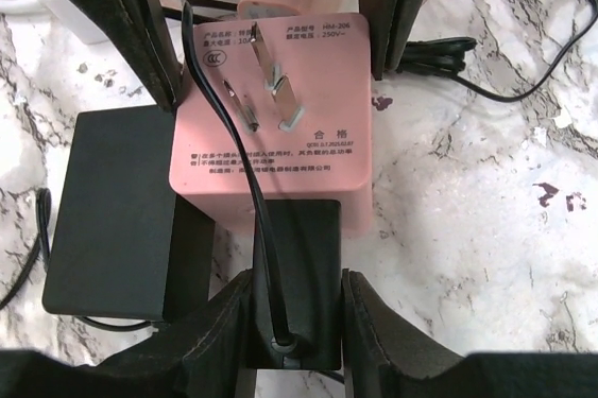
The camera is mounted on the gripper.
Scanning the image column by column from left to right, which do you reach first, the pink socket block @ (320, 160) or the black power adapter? the black power adapter
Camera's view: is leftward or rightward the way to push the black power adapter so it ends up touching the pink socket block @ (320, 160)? rightward
